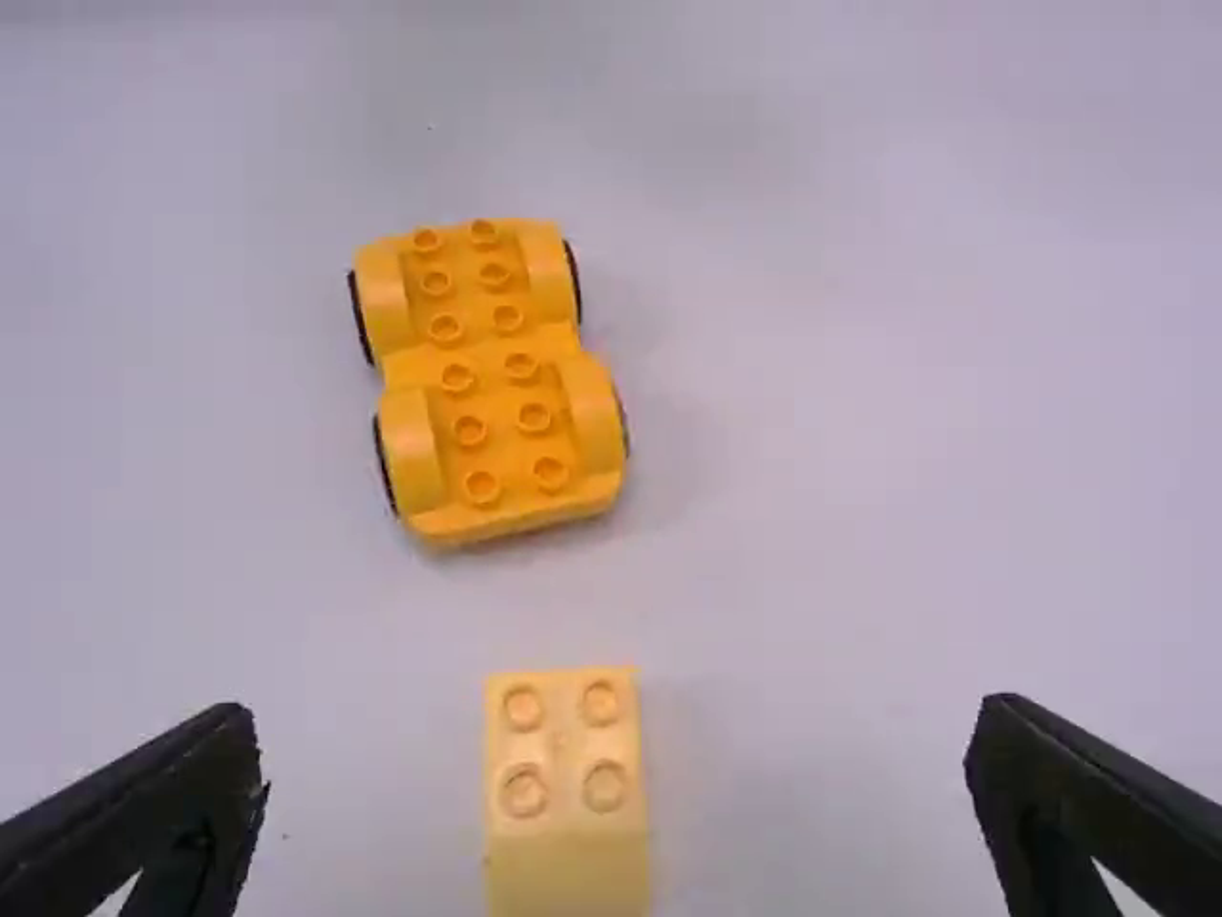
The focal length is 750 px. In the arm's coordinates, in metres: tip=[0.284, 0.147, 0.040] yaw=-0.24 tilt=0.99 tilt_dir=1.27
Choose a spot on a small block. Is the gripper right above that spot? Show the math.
Small block: pixel (569, 784)
Where the gripper would land: (594, 797)
Error right in the picture ≈ -0.005 m
Error up in the picture ≈ 0.003 m
Picture right, in the arm's axes = (cos(yaw), sin(yaw)) = (cos(-0.24), sin(-0.24)) = (0.971, -0.238)
Picture up, in the arm's axes = (-sin(yaw), cos(yaw)) = (0.238, 0.971)
Move = error right · picture right + error up · picture up = -0.005 · (0.971, -0.238) + 0.003 · (0.238, 0.971) = (-0.004, 0.004) m
New position = tip + move = (0.284, 0.147) + (-0.004, 0.004) = (0.280, 0.151) m
Length of the move = √((-0.004)² + 0.004²) = 0.006 m
Lined up (within 0.02 m)? 0.006 < 0.02, so yes
